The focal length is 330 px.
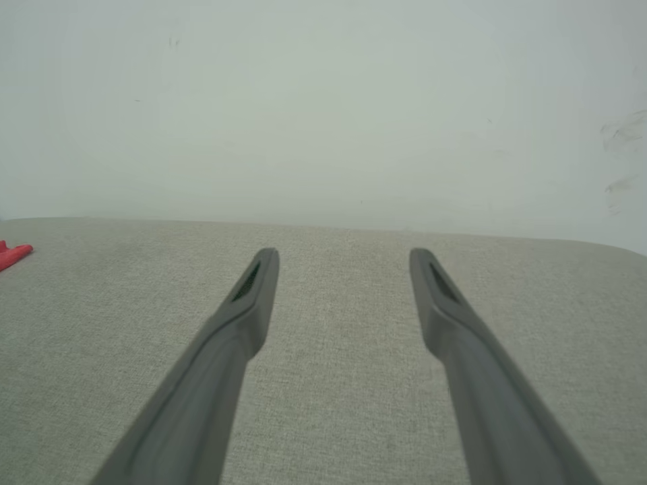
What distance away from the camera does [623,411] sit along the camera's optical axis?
0.218 metres

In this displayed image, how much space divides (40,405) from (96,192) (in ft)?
2.022

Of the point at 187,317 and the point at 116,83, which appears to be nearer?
the point at 187,317

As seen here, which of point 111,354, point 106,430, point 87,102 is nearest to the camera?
point 106,430

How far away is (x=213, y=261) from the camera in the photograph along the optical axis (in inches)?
15.82

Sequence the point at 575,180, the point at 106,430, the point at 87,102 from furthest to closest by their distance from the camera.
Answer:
the point at 87,102, the point at 575,180, the point at 106,430

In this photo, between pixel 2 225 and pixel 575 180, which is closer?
pixel 575 180

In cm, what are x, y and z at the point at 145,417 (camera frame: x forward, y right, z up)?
(6.0, -3.2, -3.1)

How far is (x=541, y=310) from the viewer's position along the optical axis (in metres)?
0.305

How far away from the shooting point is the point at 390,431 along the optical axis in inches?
8.64

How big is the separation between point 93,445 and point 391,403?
8.23 inches

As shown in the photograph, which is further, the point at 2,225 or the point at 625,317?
the point at 2,225

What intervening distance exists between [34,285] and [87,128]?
419mm

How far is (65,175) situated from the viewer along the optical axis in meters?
0.739

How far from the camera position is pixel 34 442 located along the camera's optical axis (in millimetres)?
231

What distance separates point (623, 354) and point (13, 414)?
49.2cm

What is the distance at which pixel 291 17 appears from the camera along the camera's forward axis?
1.622ft

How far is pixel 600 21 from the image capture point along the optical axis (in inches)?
16.27

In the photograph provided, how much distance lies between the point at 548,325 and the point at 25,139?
997 millimetres

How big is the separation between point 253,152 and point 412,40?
0.326m

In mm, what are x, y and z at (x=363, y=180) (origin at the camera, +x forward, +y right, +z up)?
(599, 74, 115)

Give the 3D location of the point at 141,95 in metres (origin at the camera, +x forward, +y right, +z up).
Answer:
(0.606, -0.334, 0.271)

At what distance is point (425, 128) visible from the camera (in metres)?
0.533
